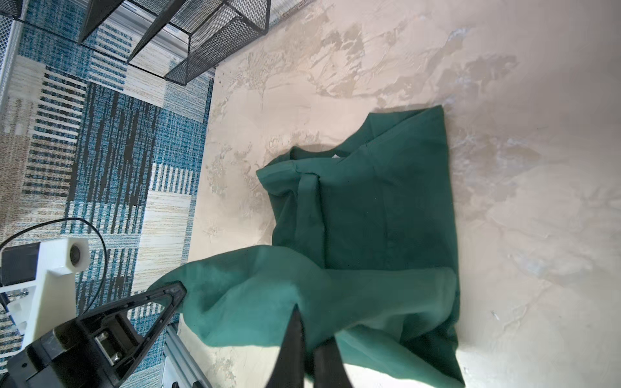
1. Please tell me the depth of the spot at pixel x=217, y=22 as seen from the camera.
Roughly 46.6 cm
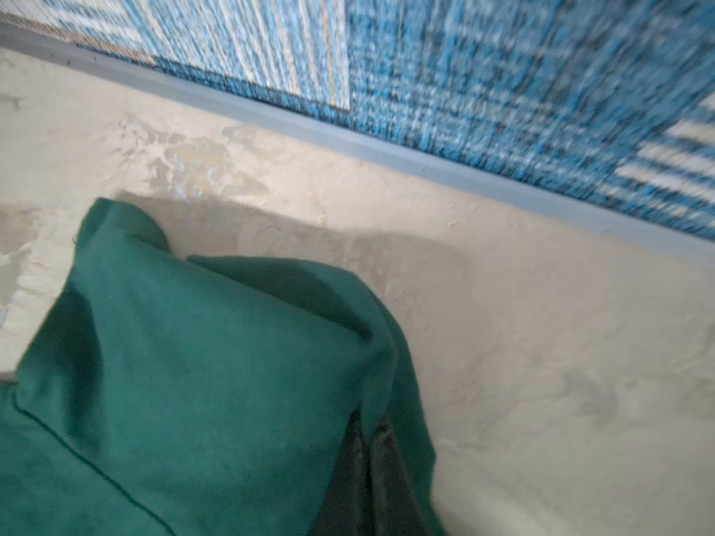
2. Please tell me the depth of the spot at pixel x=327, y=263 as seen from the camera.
Roughly 14.0 cm
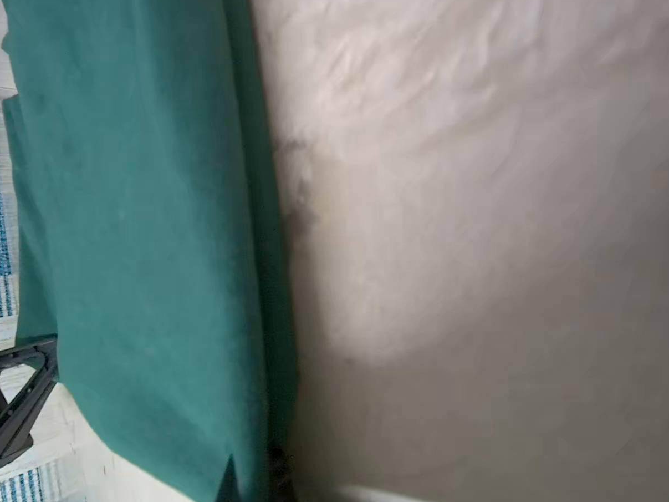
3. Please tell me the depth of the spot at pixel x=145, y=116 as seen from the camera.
Roughly 8.4 cm
